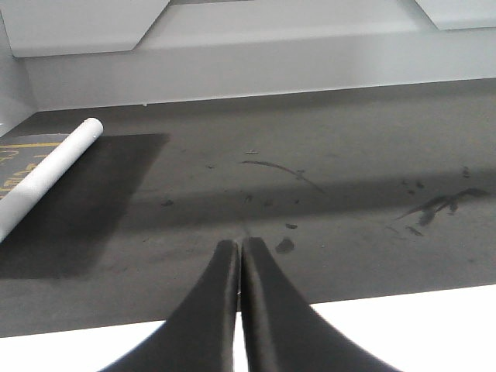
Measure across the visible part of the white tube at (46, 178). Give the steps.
True size ≈ 3.2 cm
Edge pixels: (35, 168), (53, 185)
Size in the image = sqrt((53 - 35)^2 + (185 - 168)^2) = 25 px
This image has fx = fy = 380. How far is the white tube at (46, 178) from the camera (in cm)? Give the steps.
Distance from the camera = focal length * true size / size in the image = 380 * 3.2 / 25 = 48.6 cm
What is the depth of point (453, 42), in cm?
97.4
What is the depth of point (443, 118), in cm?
73.1
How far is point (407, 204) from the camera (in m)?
0.456
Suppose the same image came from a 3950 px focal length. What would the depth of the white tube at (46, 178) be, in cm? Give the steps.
Distance from the camera = focal length * true size / size in the image = 3950 * 3.2 / 25 = 505.6 cm
